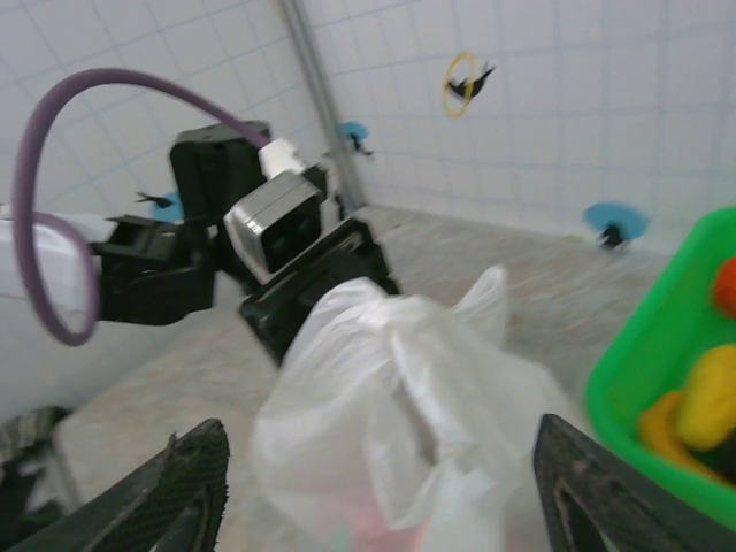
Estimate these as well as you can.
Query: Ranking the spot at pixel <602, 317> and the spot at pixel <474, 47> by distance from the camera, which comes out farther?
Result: The spot at pixel <474, 47>.
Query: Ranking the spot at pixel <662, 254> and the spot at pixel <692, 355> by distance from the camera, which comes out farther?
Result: The spot at pixel <662, 254>.
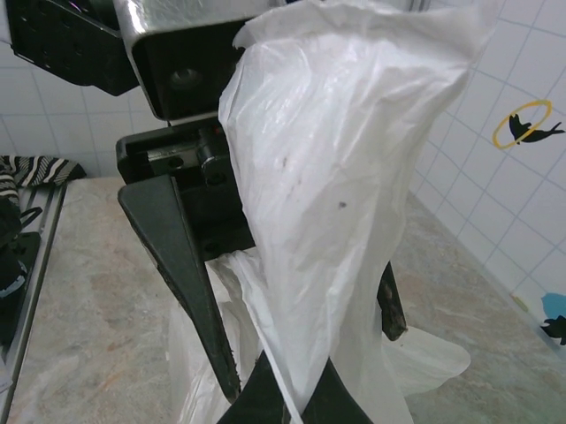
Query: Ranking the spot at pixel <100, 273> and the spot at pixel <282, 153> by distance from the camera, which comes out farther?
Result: The spot at pixel <100, 273>.
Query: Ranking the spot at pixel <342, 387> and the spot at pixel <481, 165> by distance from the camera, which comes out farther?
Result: The spot at pixel <481, 165>.
